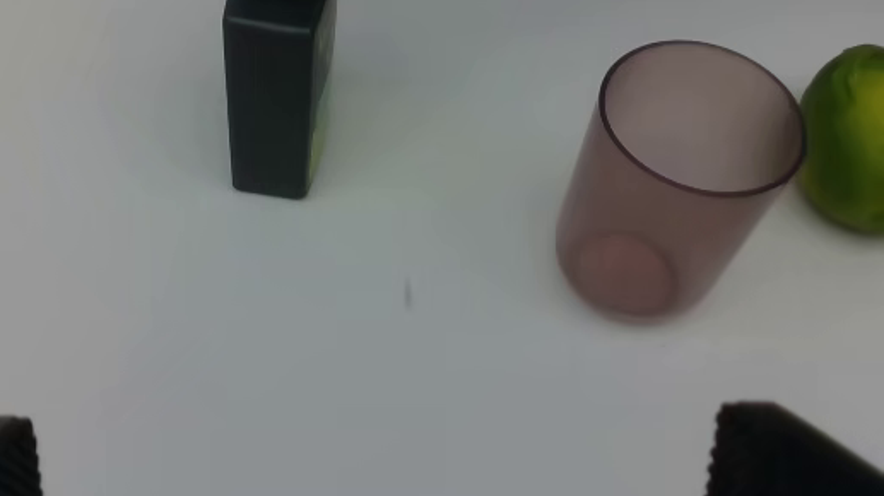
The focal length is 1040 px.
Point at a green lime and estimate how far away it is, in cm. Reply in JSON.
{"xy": [848, 139], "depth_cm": 42.6}
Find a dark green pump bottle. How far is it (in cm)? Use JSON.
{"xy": [282, 57], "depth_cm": 37.5}
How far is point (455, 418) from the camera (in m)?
0.386
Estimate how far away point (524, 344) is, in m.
0.407
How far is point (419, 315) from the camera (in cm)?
41.4
